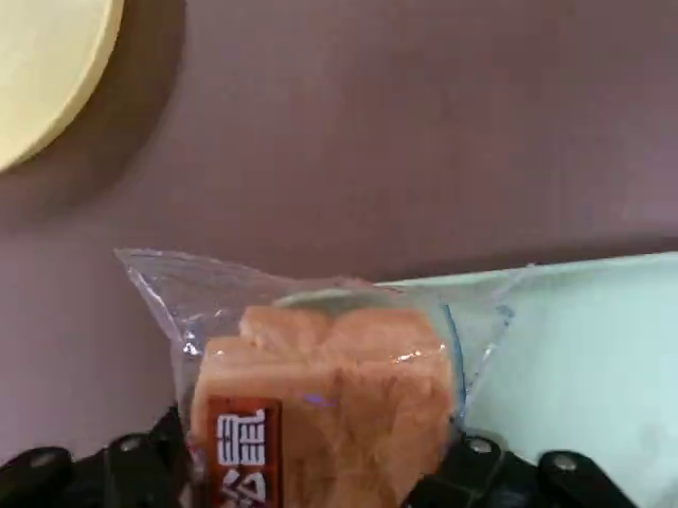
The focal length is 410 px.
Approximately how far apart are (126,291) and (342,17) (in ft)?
0.45

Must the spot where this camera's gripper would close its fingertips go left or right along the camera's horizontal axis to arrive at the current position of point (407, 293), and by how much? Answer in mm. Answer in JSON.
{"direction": "right", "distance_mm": 34}

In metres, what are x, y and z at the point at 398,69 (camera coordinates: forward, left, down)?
(0.155, -0.022, -0.072)

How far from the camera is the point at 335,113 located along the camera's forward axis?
0.16 m

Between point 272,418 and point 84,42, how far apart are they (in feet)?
0.50

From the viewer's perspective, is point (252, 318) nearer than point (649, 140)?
Yes

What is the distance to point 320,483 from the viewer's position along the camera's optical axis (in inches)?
4.00

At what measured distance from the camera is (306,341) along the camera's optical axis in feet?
0.35

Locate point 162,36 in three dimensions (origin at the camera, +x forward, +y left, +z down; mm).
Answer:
(155, 68, -85)

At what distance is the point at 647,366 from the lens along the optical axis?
0.546ft

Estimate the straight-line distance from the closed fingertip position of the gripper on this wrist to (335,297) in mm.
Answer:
37

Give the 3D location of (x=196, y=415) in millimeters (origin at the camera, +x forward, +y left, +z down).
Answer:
(103, 36, 39)

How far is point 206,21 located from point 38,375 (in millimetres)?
162

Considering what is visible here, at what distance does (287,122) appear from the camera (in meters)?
0.16

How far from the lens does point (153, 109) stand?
159 millimetres

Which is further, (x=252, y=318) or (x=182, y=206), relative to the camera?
(x=182, y=206)

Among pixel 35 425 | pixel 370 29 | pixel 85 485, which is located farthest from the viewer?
pixel 35 425

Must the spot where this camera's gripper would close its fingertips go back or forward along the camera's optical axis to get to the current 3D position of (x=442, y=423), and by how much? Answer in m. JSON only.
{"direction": "back", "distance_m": 0.046}

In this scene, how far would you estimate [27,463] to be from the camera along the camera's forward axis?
9.2 centimetres

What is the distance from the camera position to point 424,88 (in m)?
0.16

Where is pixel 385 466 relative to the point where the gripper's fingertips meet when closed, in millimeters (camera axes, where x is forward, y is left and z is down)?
(-53, -19, 1)

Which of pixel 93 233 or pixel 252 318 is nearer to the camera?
pixel 252 318

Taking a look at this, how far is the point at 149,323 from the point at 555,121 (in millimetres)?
181

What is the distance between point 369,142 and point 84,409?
0.541ft

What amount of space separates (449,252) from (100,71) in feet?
0.48

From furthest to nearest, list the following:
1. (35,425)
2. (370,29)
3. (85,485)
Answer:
(35,425)
(370,29)
(85,485)

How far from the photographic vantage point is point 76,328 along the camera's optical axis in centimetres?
17.1
